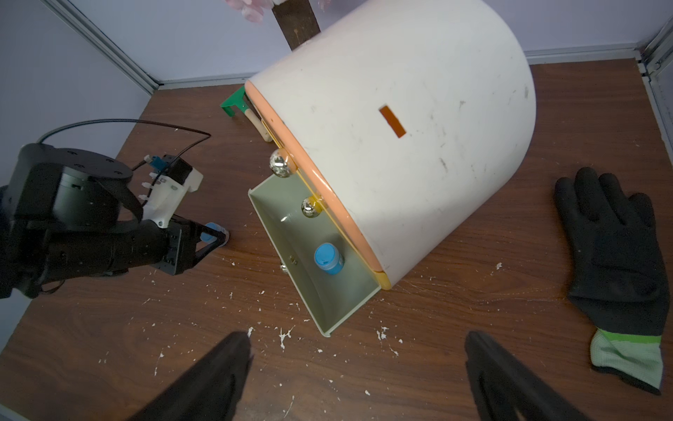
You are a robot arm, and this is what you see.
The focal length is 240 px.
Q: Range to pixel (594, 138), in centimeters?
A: The depth is 36.5 centimeters.
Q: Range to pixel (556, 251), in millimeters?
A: That's 318 millimeters.
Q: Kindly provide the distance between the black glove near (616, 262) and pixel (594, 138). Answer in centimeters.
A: About 19.1 centimeters apart.
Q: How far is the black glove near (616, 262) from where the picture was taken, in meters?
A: About 0.286 meters.
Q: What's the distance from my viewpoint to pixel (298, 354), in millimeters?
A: I'd say 343 millimeters.
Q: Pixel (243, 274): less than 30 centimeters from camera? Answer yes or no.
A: No
